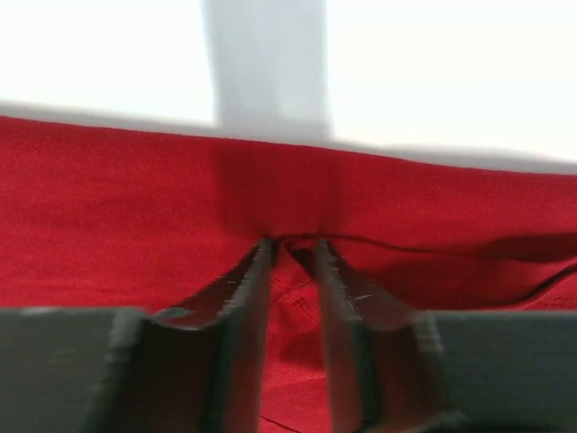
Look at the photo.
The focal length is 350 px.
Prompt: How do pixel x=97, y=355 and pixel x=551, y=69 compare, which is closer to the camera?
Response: Pixel x=97, y=355.

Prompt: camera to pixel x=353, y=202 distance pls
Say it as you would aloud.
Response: Fourteen centimetres.

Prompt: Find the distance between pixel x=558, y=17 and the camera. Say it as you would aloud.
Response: Eleven centimetres.

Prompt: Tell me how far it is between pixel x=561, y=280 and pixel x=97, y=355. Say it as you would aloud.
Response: Eighteen centimetres.

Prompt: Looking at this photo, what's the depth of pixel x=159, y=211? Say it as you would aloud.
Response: Fifteen centimetres.

